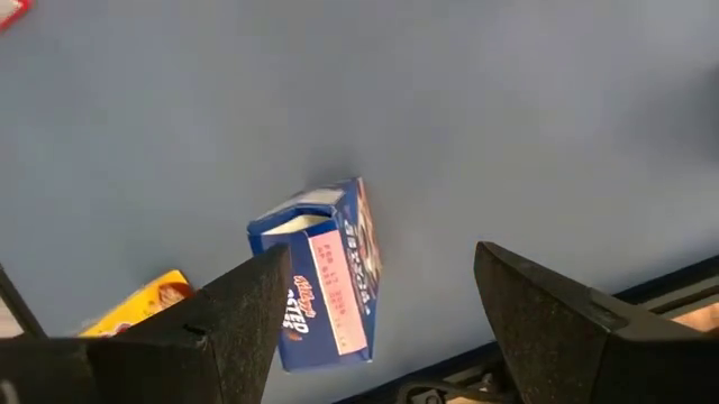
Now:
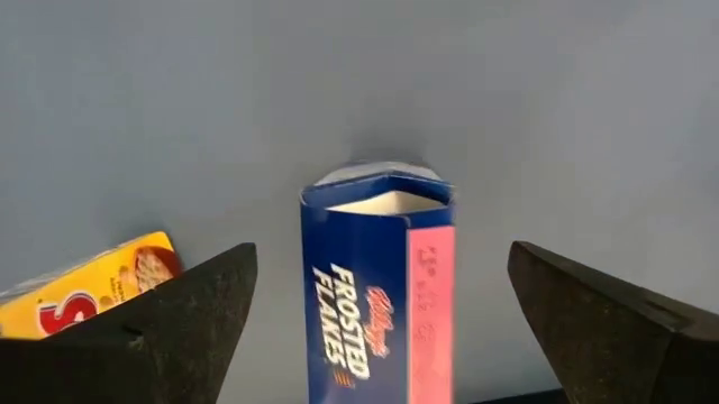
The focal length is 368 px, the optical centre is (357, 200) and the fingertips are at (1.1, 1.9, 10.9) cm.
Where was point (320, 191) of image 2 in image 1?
[257, 223]
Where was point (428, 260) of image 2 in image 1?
[326, 253]
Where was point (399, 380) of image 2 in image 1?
[327, 330]
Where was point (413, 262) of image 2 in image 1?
[316, 256]
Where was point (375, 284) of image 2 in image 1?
[298, 273]
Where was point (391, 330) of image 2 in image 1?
[313, 299]
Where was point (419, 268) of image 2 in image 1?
[321, 259]
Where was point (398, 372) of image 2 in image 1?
[325, 324]
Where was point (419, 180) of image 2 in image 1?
[313, 206]
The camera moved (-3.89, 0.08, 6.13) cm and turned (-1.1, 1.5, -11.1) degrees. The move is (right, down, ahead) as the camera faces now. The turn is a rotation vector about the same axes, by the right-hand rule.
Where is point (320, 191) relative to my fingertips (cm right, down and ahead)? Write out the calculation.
Same point in image 1: (257, 223)
Lens distortion: small
Without the rotation = (257, 223) rotated by (1.1, -1.5, 11.1) degrees = (245, 195)
Disparity in x = 245 - 320 = -75 px
Pixels from centre = 245 - 357 = -112 px
Depth = (focal length * move right - pixels from centre * move ahead) / disparity = (368 * (-3.89) - (-112) * 6.13) / (-75) = (-1431.52 - (-686.56)) / (-75) = -744.96 / (-75) = 9.9 cm
Right of the camera = (x - centre x) * depth / focal length = (320 - 357) * 9.9 / 368 = -1.0 cm
Down from the camera = (y - centre y) * depth / focal length = (191 - 200) * 9.9 / 368 = -0.2 cm
From the fingertips = (right, down, depth) - fingertips = (-1.0, -0.2, 9.9) - (1.1, 1.9, 10.9) = (-2.1, -2.1, -1.0) cm
Between the fingers? no
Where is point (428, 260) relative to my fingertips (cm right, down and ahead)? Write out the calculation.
Same point in image 1: (326, 253)
Lens distortion: small
Without the rotation = (326, 253) rotated by (1.1, -1.5, 11.1) degrees = (307, 238)
Disparity in x = 307 - 428 = -121 px
Pixels from centre = 307 - 357 = -50 px
Depth = (focal length * move right - pixels from centre * move ahead) / disparity = (368 * (-3.89) - (-50) * 6.13) / (-121) = (-1431.52 - (-306.5)) / (-121) = -1125.02 / (-121) = 9.3 cm
Right of the camera = (x - centre x) * depth / focal length = (428 - 357) * 9.3 / 368 = 1.8 cm
Down from the camera = (y - centre y) * depth / focal length = (260 - 200) * 9.3 / 368 = 1.5 cm
From the fingertips = (right, down, depth) - fingertips = (1.8, 1.5, 9.3) - (1.1, 1.9, 10.9) = (0.7, -0.4, -1.6) cm
Between the fingers? yes
